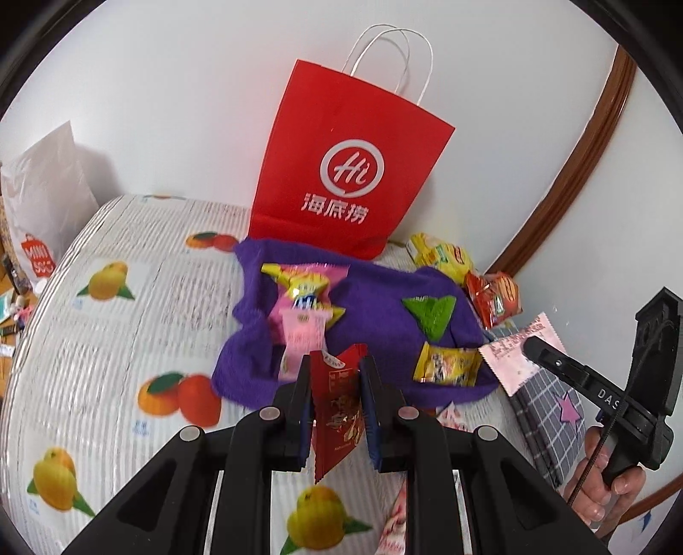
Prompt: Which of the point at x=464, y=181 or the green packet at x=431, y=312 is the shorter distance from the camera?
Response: The green packet at x=431, y=312

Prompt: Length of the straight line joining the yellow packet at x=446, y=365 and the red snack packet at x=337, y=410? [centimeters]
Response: Around 23.9cm

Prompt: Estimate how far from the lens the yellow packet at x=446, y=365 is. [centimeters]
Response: Around 29.7cm

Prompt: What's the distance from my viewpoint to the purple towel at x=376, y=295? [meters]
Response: Around 0.393m

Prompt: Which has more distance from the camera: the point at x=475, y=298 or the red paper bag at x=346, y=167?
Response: The point at x=475, y=298

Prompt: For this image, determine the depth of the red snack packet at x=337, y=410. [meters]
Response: Around 0.103m

